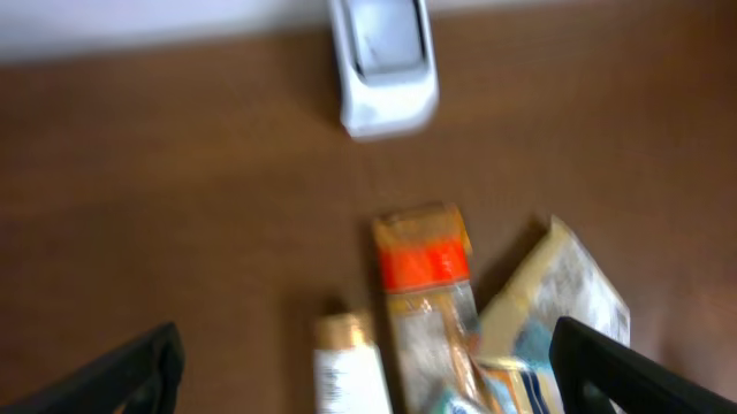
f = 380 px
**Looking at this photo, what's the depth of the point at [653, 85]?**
It's 495 millimetres away.

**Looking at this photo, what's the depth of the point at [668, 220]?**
It's 454 millimetres away.

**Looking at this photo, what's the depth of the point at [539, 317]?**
It's 351 millimetres away.

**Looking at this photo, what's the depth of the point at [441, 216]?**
It's 378 millimetres away.

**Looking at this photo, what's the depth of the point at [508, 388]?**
It's 336 millimetres away.

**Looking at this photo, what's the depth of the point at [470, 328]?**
It's 345 millimetres away.

